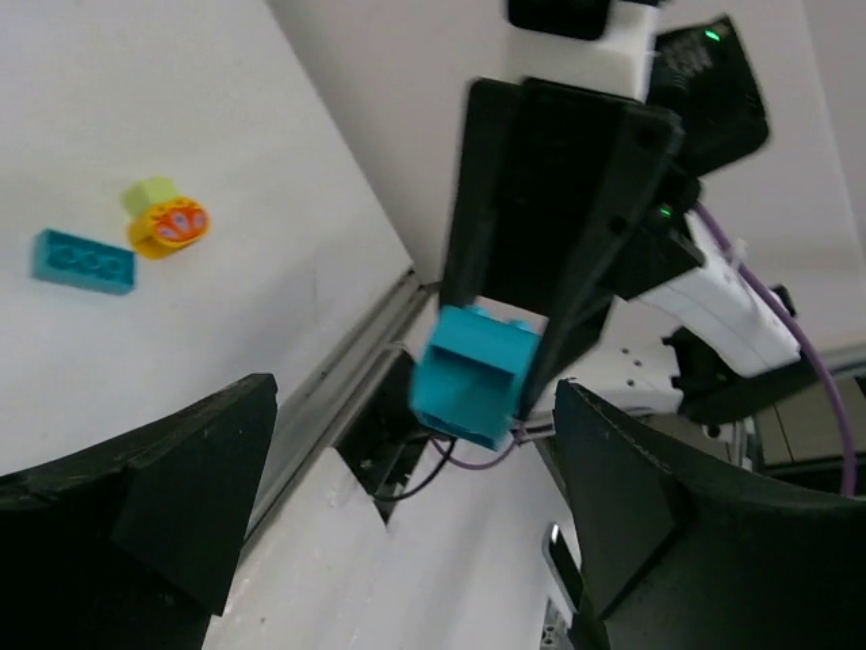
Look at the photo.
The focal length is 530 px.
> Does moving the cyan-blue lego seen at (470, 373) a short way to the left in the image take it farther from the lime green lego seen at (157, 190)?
No.
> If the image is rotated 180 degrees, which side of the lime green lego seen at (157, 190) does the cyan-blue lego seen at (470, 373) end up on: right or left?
Left.
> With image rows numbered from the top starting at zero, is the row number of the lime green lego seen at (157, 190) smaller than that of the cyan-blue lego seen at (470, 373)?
Yes.
